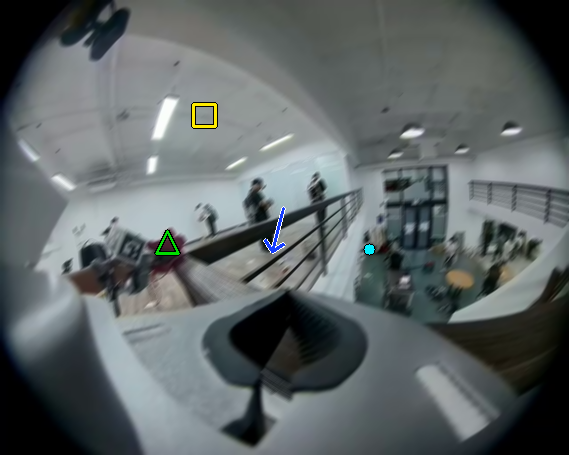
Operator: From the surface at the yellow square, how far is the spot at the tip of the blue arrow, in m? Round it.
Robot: 3.9
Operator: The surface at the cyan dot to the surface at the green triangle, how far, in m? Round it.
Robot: 8.2
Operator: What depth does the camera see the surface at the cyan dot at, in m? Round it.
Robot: 6.8
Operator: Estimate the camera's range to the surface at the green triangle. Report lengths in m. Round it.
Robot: 0.3
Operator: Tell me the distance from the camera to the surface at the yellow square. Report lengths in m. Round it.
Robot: 2.6
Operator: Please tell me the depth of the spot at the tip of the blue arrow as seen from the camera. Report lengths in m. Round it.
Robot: 2.9
